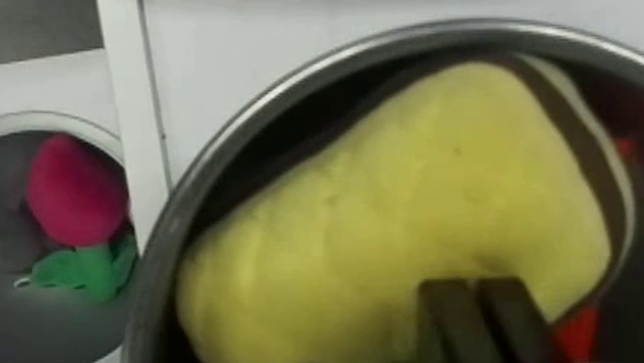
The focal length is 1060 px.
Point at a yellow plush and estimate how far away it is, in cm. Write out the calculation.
Position in the image: (463, 188)
Edge pixels: (177, 291), (617, 158)
Size in pixels = sqrt((617 - 177)**2 + (291 - 158)**2) = 460 px
Actual size ~ 7.8 cm
Depth = focal length * actual size / size in pixels = 1060 * 7.8 / 460 = 18.0 cm
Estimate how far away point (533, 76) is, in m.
0.177
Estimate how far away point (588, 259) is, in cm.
17.1
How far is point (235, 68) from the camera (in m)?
0.231
